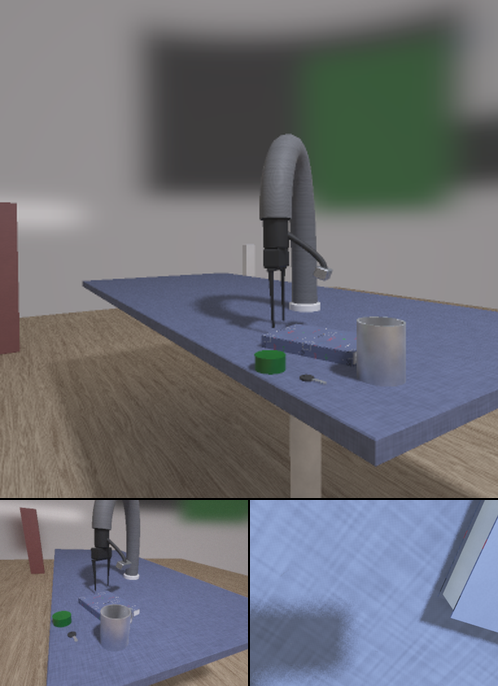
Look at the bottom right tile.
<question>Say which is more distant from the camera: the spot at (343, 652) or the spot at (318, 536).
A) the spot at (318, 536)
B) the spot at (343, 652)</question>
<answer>B) the spot at (343, 652)</answer>
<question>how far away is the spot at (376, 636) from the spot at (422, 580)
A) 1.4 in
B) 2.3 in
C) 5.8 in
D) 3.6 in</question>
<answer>A) 1.4 in</answer>
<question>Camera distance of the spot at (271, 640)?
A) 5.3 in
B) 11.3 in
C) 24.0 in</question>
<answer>A) 5.3 in</answer>
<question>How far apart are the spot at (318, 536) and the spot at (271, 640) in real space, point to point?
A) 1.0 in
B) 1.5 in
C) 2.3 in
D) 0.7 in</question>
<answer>C) 2.3 in</answer>
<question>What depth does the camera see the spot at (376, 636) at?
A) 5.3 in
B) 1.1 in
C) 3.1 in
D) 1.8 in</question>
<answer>A) 5.3 in</answer>
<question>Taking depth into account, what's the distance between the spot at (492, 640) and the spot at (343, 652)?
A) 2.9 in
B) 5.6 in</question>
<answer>A) 2.9 in</answer>
